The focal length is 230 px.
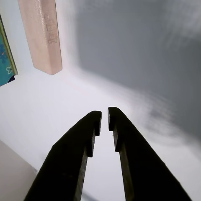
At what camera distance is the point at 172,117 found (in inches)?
6.04

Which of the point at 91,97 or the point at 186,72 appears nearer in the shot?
the point at 186,72

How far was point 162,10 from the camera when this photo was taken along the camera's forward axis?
118 millimetres

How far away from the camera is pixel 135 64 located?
0.494 ft

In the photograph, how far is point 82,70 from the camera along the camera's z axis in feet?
0.594

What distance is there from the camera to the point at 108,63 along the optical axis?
16.4 centimetres

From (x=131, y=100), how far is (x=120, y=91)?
10 mm

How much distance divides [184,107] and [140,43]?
0.166ft

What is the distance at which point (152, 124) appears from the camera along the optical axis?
0.168m

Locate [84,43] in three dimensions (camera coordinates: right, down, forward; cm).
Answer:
(-1.2, -4.2, 16.5)

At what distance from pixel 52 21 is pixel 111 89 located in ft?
0.229

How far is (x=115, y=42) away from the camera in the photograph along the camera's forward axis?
0.150m

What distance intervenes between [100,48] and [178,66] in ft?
0.187

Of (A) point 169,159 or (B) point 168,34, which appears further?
(A) point 169,159

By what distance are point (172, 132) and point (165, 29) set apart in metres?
0.075

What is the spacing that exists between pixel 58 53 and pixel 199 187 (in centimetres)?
16.8

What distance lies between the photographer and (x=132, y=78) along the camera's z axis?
158 millimetres

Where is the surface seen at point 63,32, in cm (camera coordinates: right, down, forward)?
(-2.9, -5.3, 17.1)

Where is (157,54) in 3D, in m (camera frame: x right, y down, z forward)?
(0.035, -0.028, 0.137)

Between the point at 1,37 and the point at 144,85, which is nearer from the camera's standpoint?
the point at 144,85

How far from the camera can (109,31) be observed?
148mm
